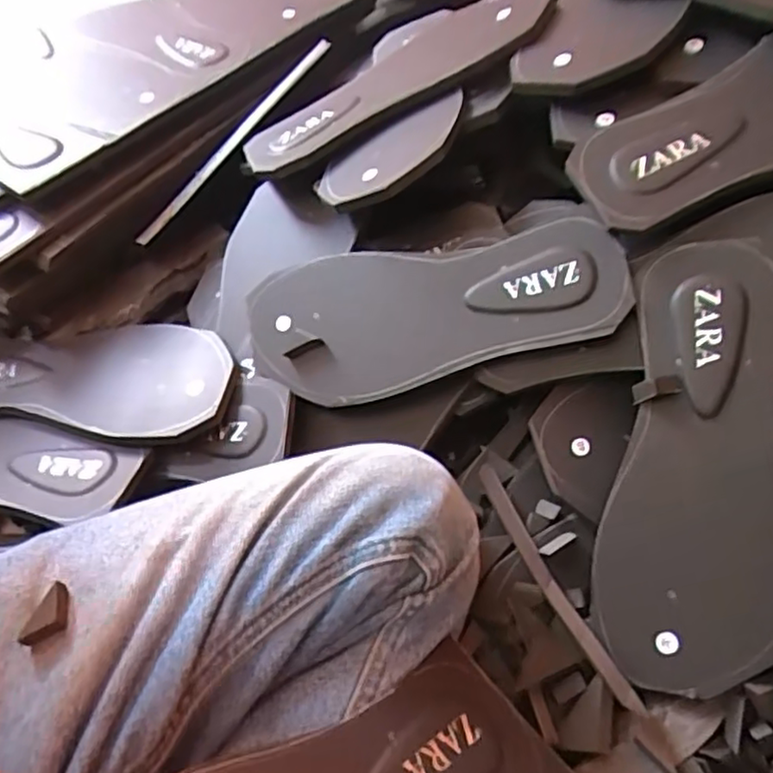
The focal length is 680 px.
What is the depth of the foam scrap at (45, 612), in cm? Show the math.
Endpoints: (65, 585), (24, 645)
Actual size ≈ 3.3 cm
Size in pixels = √((65 - 24)² + (645 - 585)²) = 73 px
Depth = focal length · actual size / size in pixels = 680 · 3.3 / 73 = 30.7 cm
